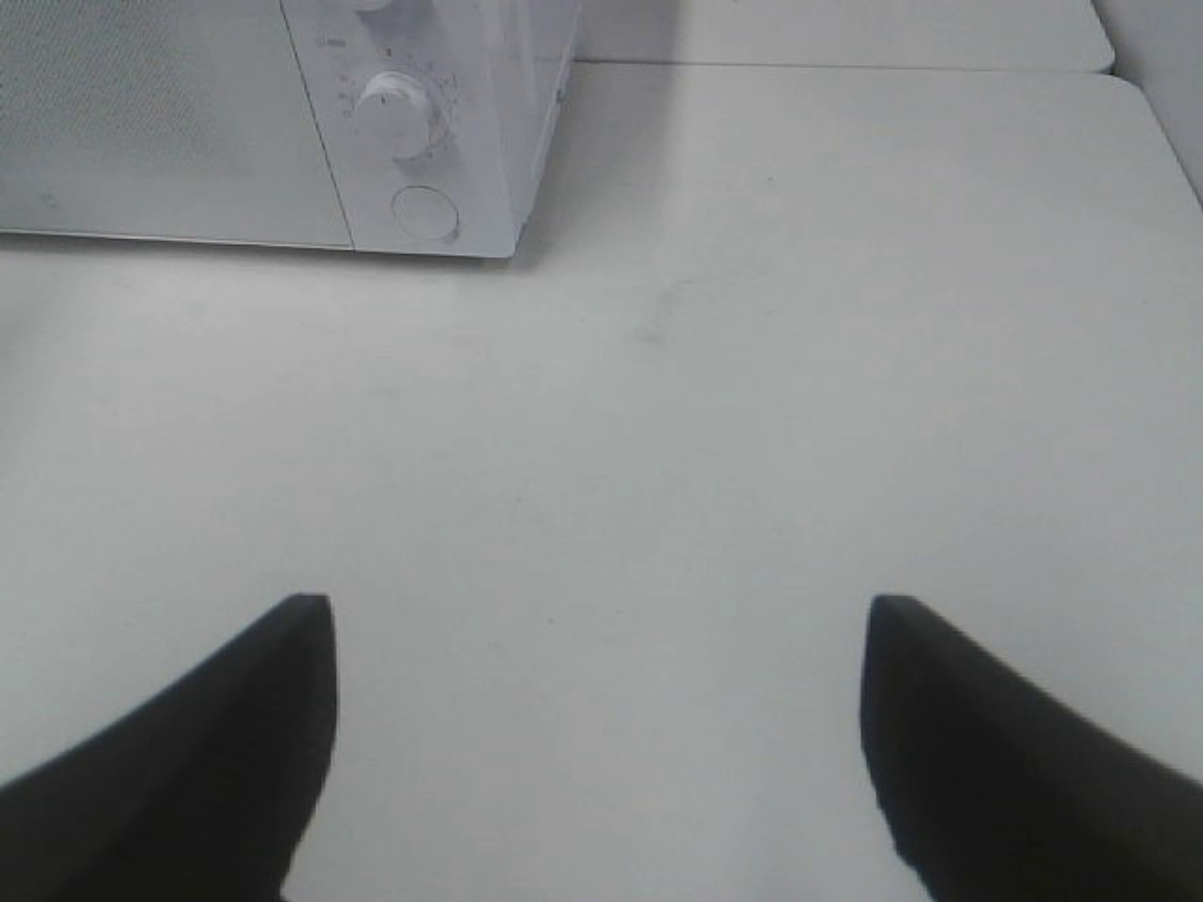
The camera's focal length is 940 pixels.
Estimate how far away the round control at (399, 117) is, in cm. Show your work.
Physical size: about 3.6 cm
Endpoints: (381, 145), (422, 85)
Size in the image = sqrt((422 - 381)^2 + (145 - 85)^2) = 73 px
Distance from the camera = focal length * physical size / size in the image = 940 * 3.6 / 73 = 46.4 cm
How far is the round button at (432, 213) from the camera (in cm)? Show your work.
Physical size: about 3.5 cm
Endpoints: (393, 213), (457, 213)
Size in the image = 457 - 393 = 64 px
Distance from the camera = focal length * physical size / size in the image = 940 * 3.5 / 64 = 51.4 cm
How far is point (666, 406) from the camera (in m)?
0.469
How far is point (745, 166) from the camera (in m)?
0.608
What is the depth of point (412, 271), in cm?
54.8
